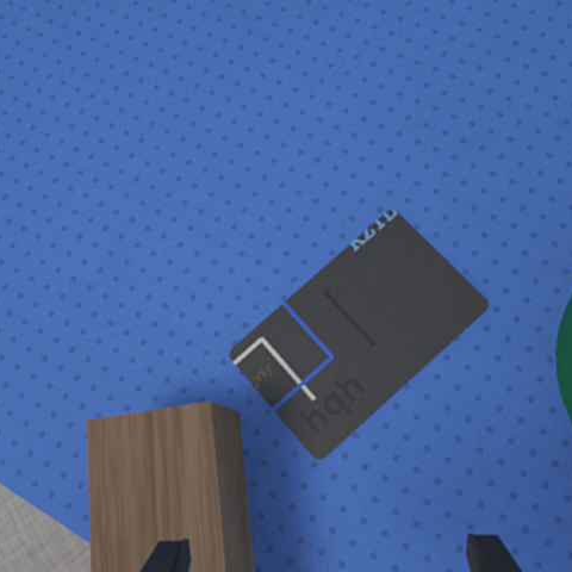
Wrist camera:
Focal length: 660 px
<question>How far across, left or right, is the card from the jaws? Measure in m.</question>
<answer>0.012m to the right</answer>
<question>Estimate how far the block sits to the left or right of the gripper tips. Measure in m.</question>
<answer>0.048m to the left</answer>
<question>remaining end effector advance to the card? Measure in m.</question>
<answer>0.107m</answer>
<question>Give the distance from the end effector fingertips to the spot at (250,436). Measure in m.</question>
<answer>0.098m</answer>
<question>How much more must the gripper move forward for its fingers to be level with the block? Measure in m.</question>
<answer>0.051m</answer>
